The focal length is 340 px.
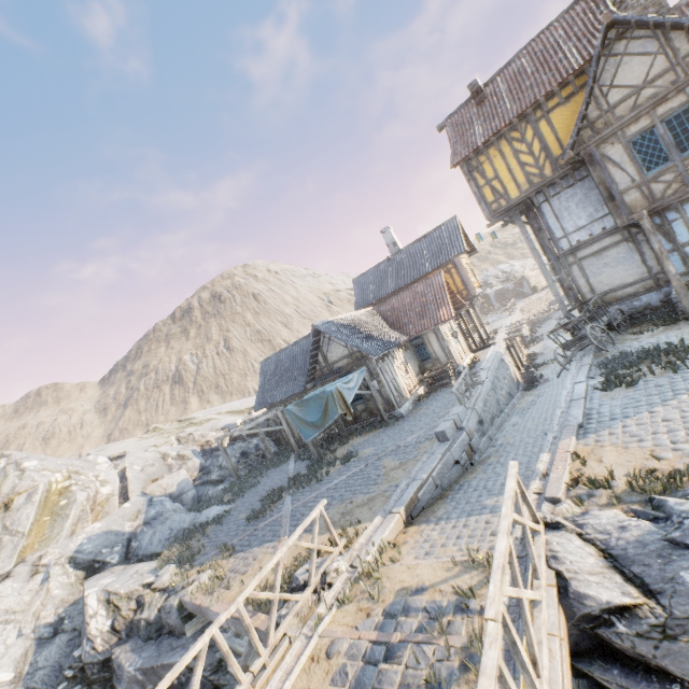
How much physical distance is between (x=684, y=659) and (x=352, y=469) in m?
10.4

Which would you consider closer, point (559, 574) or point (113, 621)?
point (559, 574)

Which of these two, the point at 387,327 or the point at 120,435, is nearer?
the point at 387,327

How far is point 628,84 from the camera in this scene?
439 inches

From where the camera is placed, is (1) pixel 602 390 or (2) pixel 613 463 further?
(1) pixel 602 390

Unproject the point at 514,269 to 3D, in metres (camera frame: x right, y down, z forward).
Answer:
(30.04, -13.26, 61.03)

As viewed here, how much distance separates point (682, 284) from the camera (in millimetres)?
11453

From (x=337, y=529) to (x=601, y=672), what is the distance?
6.16 meters

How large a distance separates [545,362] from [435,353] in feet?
38.5

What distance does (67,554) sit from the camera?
14664 millimetres

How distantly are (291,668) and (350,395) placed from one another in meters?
10.9

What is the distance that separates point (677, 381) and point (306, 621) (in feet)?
32.8

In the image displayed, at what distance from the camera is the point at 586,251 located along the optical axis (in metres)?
14.9

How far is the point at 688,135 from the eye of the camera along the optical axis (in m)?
10.6

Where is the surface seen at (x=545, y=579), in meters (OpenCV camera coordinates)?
(2.65, 3.11, 4.55)

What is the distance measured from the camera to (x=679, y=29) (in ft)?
33.1

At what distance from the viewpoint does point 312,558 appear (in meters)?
7.03

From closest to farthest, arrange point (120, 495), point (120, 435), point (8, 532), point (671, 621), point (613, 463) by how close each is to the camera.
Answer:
1. point (671, 621)
2. point (613, 463)
3. point (8, 532)
4. point (120, 495)
5. point (120, 435)

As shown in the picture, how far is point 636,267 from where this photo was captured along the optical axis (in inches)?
555

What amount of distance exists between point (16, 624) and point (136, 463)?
1024 centimetres

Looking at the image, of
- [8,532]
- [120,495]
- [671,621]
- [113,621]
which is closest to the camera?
[671,621]

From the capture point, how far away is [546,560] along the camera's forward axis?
5008mm

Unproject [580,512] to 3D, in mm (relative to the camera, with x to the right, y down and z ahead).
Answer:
(3700, 2638, 5395)
